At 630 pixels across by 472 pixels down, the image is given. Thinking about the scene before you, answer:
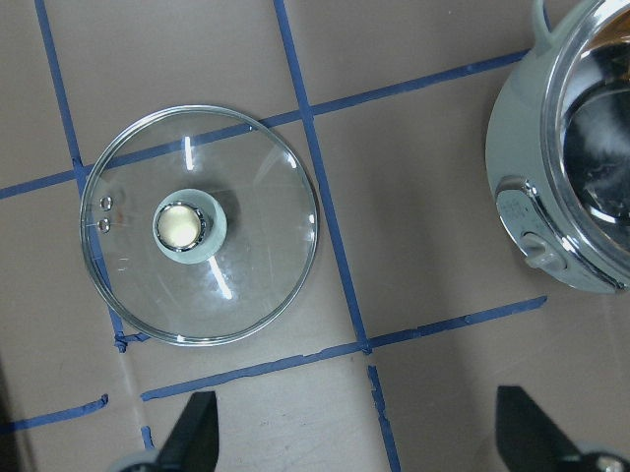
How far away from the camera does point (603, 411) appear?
0.442 m

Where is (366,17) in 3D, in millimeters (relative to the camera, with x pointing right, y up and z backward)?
(46, 214, -445)

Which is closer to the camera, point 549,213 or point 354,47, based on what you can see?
point 549,213

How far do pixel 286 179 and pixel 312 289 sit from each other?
11.3 centimetres

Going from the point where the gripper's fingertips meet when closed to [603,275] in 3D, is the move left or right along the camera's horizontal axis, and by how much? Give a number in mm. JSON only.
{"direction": "right", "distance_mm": 201}

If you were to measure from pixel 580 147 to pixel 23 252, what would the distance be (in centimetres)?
55.0

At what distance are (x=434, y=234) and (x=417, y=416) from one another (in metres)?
0.181

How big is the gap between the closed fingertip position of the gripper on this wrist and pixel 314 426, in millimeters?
325

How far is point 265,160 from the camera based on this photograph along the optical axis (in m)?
0.453

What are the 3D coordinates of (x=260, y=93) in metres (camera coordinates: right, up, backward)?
(-0.059, 0.140, -0.452)

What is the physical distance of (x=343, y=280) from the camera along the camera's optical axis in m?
0.452

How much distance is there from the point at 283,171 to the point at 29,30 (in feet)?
0.977

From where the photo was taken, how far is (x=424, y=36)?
0.443 meters

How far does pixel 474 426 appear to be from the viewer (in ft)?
1.471

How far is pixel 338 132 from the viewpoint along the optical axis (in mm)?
449

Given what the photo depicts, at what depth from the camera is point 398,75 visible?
0.445 m

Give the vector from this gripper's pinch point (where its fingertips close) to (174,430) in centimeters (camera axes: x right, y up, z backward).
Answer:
(-5.0, 0.6, 3.9)

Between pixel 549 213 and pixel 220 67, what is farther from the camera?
pixel 220 67

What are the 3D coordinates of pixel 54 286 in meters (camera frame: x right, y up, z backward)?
(-0.271, -0.053, -0.466)

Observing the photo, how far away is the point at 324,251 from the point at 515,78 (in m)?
0.227

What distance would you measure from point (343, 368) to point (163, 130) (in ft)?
0.979

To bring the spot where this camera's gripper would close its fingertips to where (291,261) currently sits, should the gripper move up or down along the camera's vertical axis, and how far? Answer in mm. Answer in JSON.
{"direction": "up", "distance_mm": 33}

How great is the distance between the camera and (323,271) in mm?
453

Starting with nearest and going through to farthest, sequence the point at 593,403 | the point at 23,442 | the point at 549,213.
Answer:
the point at 549,213 → the point at 593,403 → the point at 23,442

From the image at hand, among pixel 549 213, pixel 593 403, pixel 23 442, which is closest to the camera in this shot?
pixel 549 213

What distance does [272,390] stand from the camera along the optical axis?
0.458m

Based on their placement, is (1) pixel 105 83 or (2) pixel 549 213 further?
(1) pixel 105 83
